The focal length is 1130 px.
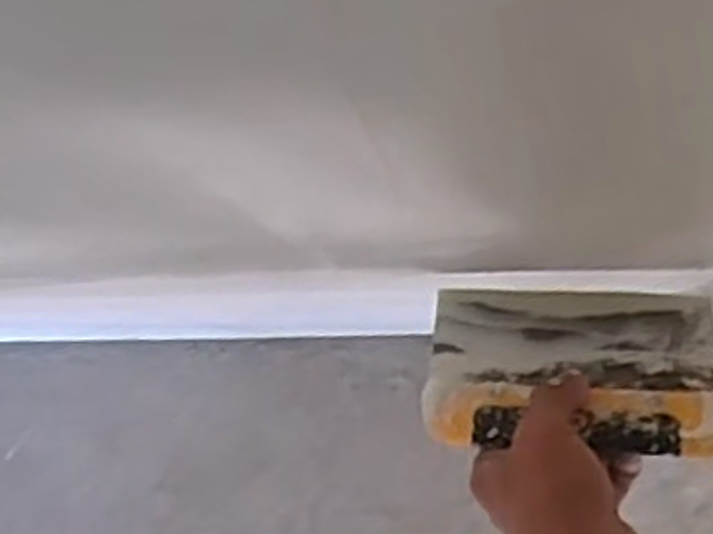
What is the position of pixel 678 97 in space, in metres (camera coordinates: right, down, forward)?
(0.157, -0.082, 0.586)

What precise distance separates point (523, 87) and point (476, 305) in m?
0.130

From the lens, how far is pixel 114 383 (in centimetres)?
195.7

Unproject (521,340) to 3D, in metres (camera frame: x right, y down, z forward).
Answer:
(0.089, 0.042, 0.628)

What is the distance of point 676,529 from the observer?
1.765 metres

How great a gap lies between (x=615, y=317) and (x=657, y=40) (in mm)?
151

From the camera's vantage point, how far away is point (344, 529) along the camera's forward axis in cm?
191.4

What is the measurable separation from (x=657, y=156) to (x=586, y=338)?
105mm

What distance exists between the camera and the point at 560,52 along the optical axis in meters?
0.586

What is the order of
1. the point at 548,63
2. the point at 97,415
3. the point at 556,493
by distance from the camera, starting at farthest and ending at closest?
1. the point at 97,415
2. the point at 548,63
3. the point at 556,493

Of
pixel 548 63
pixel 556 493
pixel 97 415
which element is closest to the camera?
pixel 556 493

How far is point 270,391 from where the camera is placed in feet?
6.265

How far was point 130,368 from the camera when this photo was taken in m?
1.961

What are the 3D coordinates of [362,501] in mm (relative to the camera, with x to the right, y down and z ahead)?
(7, 405, 1918)

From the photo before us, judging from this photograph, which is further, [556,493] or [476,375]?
[476,375]

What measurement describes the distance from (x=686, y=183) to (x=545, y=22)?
0.354 feet

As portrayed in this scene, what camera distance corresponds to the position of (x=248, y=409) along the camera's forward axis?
1923 mm

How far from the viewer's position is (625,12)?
1.897ft

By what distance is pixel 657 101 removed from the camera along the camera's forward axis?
0.588m

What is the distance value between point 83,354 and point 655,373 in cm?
152.0

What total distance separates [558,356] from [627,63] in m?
0.155

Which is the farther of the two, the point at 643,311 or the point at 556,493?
the point at 643,311
